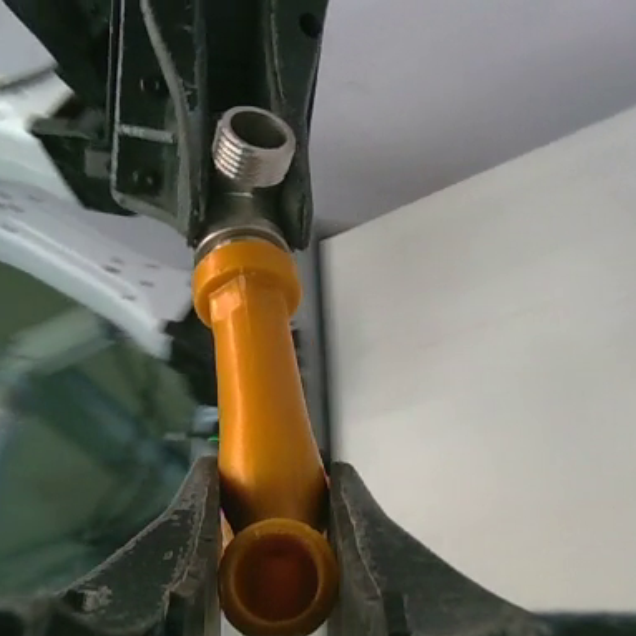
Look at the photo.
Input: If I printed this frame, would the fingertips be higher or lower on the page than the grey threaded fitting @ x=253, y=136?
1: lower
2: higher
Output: 1
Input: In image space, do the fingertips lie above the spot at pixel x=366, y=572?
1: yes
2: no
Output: 1
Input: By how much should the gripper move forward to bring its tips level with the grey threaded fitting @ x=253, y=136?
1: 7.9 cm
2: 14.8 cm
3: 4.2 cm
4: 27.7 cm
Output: 1
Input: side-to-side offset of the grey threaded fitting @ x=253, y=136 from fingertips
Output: 0.7 cm left
